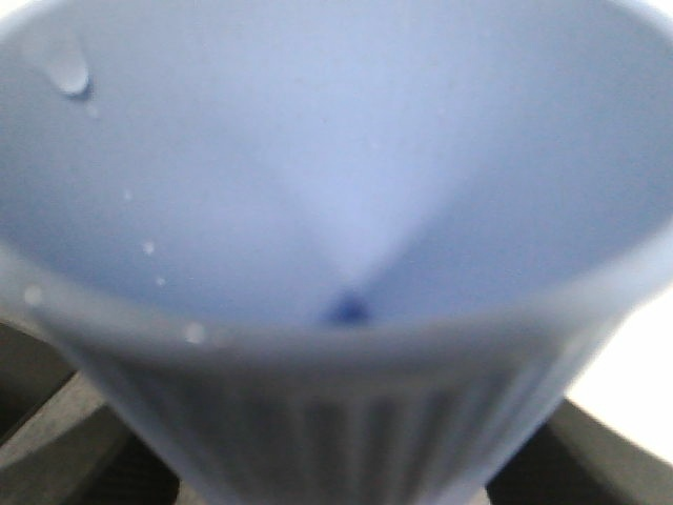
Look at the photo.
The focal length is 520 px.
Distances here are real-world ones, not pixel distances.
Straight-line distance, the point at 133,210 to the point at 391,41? The real-world distance between the point at 133,210 and the point at 391,41 is approximately 4.2 cm.
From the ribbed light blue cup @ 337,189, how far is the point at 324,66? The estimated distance from the point at 324,66 to the ribbed light blue cup @ 337,189 is 2.1 cm.
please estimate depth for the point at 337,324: The distance from the camera to the point at 337,324 is 11.4 cm.
